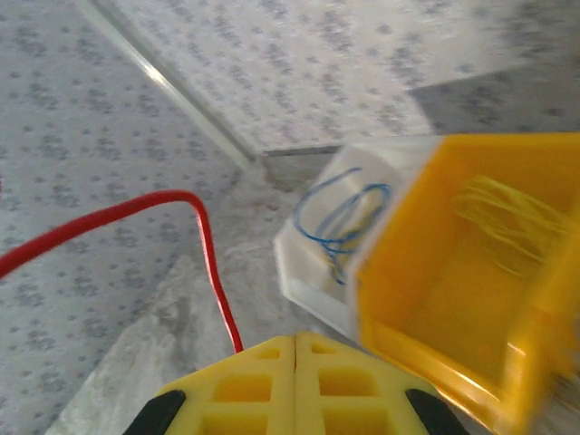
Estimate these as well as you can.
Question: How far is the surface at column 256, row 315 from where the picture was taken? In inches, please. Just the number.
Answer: 17.2

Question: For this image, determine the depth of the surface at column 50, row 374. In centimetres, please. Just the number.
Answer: 65.6

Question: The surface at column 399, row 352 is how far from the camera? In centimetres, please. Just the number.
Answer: 24.5

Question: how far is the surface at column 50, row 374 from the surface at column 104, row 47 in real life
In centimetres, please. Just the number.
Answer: 61.9

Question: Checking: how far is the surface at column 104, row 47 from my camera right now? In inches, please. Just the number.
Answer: 25.6

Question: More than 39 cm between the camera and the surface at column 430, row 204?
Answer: no

